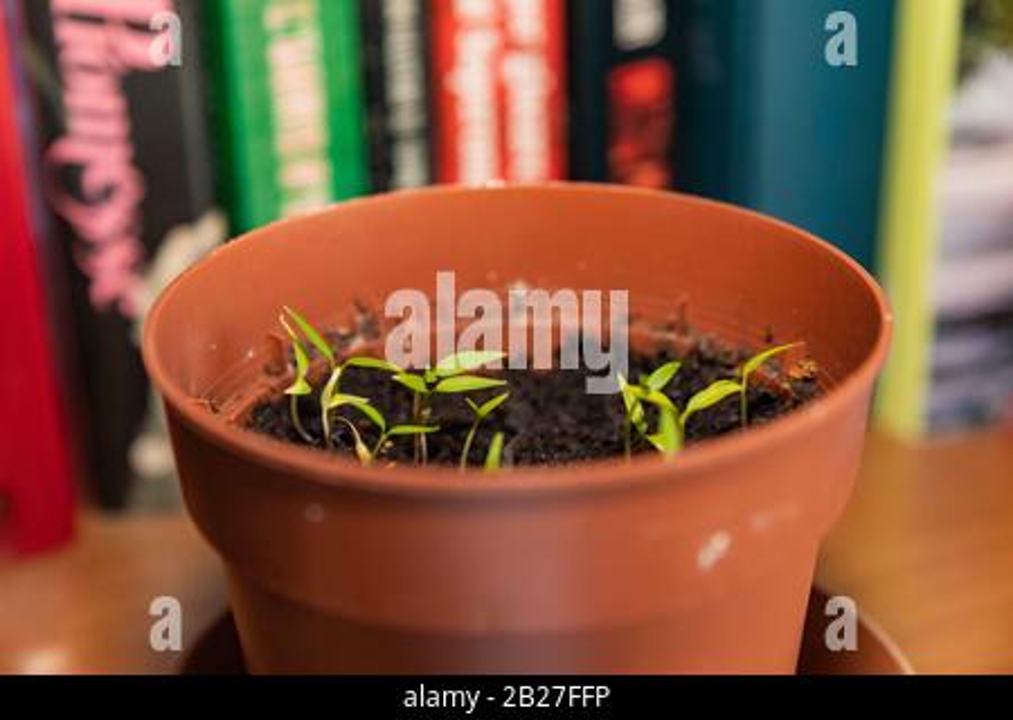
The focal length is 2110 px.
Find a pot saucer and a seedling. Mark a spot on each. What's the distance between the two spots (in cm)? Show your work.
Pot saucer: pixel (811, 658), depth ≈ 42.2 cm
Seedling: pixel (336, 379), depth ≈ 41.0 cm
Gap in the image plane ≈ 11.0 cm
Depth gap = 42.2 − 41.0 = 1.2 cm
Straight-line distance = √(gap in the image plane² + depth gap²) = √(11.0² + 1.2²) = 11.1 cm
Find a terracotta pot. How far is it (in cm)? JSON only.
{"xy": [523, 529], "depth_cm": 34.2}
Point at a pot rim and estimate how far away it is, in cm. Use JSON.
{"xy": [534, 473], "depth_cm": 33.9}
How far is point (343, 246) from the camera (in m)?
0.43
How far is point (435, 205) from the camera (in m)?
0.43
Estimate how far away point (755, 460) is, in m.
0.35
